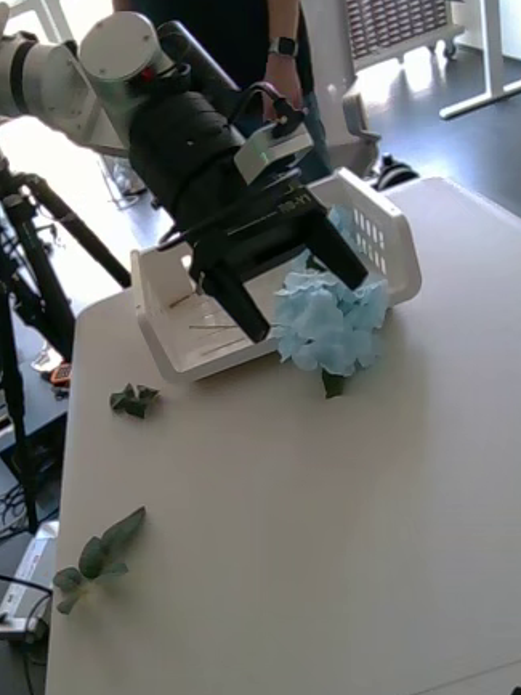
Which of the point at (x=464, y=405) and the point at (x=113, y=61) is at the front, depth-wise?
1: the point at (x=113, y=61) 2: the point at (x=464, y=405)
1: the point at (x=113, y=61)
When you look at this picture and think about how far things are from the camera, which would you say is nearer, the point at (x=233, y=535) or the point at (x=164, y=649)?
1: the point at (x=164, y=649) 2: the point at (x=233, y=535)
1: the point at (x=164, y=649)
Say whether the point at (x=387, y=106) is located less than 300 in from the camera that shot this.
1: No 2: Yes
2: Yes
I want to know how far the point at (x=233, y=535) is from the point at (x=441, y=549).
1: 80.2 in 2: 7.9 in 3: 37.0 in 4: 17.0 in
2: 7.9 in
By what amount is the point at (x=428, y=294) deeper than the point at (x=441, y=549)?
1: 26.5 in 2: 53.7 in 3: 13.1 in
3: 13.1 in
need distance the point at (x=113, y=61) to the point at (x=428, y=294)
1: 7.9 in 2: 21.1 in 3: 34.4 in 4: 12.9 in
2: 21.1 in
